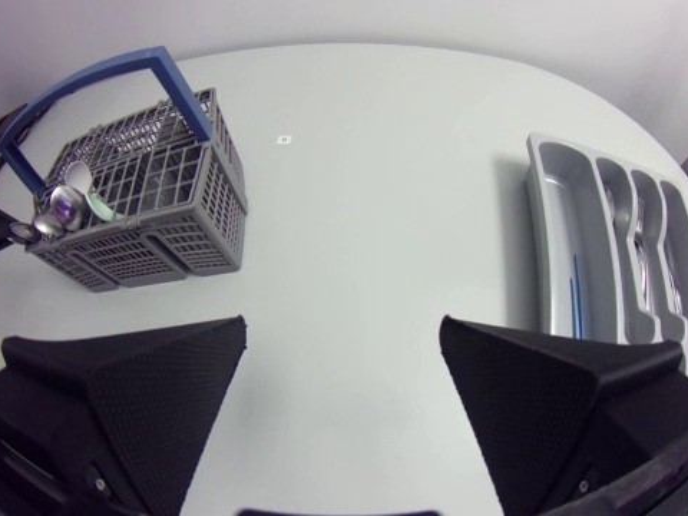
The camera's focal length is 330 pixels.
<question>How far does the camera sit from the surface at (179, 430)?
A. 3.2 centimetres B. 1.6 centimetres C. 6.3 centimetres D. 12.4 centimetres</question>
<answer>C.</answer>
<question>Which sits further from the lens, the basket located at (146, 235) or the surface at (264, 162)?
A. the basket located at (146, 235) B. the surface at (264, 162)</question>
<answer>B.</answer>
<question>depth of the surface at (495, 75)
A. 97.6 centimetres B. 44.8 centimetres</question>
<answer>B.</answer>
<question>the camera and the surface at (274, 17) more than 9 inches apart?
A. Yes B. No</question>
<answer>A.</answer>
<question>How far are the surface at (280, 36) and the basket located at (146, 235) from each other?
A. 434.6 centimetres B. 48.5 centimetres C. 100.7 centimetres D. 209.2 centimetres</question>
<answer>B.</answer>
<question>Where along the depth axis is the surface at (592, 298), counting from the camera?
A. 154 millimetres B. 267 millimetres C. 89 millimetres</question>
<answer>B.</answer>
